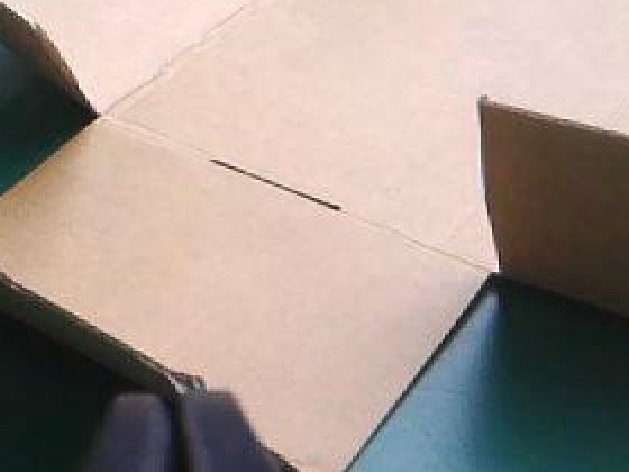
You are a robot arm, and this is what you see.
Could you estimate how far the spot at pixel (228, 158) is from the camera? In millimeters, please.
409

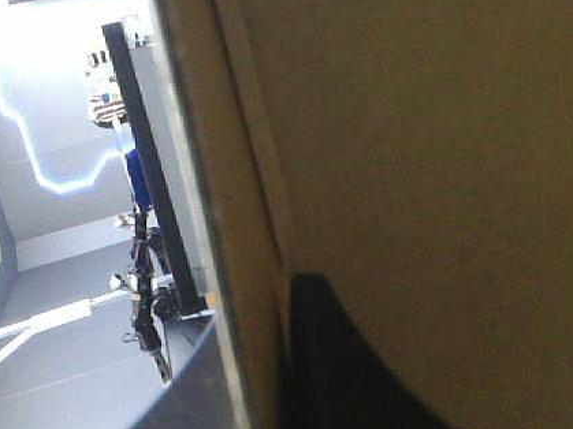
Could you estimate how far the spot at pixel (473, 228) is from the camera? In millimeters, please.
139

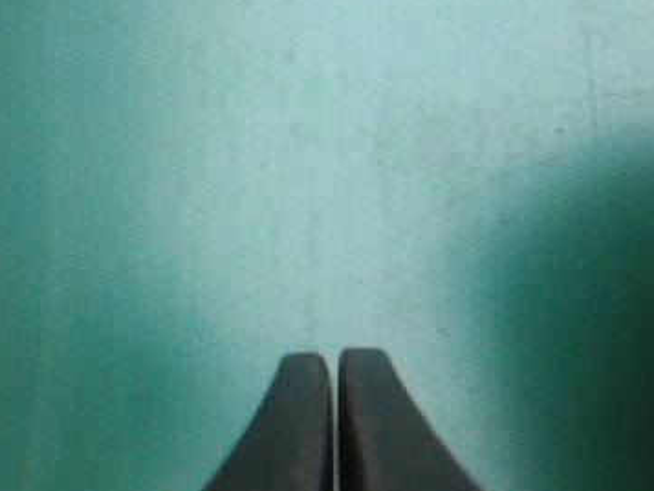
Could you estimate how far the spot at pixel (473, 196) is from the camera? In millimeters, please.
256

